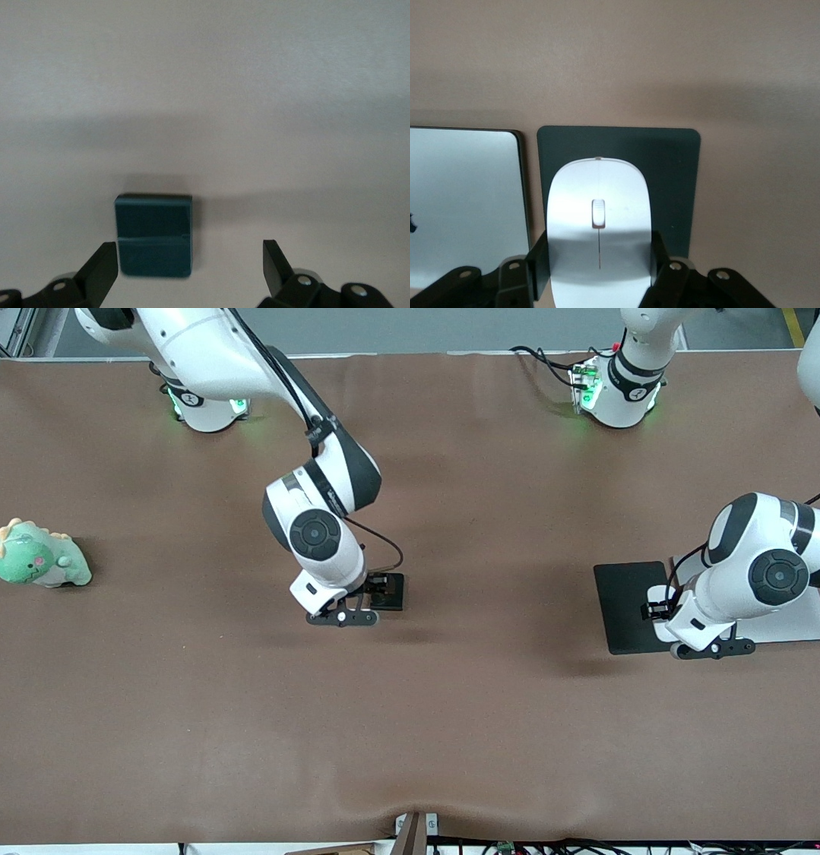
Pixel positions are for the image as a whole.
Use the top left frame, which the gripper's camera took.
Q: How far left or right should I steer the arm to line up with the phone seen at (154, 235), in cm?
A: 3.6 centimeters left
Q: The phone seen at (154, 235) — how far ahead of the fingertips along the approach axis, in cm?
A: 6.1 centimeters
